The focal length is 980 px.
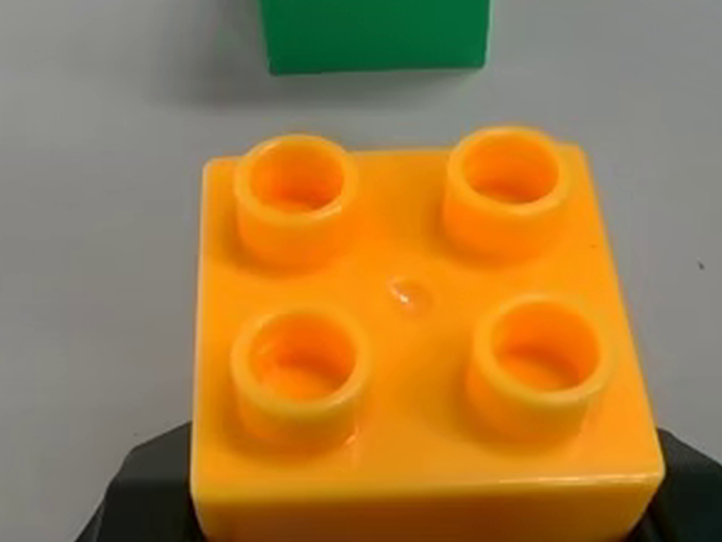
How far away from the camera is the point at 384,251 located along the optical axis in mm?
81

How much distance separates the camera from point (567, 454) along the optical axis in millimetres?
69

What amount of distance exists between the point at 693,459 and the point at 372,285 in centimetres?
3.0

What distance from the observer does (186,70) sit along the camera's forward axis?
0.459 feet

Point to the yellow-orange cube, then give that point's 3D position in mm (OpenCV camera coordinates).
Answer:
(416,394), at (4, 9, 72)

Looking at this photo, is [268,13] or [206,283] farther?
[268,13]

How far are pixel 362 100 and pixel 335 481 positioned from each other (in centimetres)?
7.8

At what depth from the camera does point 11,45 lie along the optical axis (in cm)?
14.5

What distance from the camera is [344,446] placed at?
6.9 cm

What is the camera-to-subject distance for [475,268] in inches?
3.15

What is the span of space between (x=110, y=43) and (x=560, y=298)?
9.5 centimetres

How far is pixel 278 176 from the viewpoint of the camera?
0.272ft

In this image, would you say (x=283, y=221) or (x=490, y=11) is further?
(x=490, y=11)

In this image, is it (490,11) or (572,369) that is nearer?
(572,369)

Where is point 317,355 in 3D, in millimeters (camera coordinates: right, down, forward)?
(-3, 6, 72)

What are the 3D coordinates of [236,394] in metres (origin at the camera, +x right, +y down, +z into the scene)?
(-0.009, 0.009, 0.072)

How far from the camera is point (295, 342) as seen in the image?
2.84 inches

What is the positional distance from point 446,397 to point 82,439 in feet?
0.142
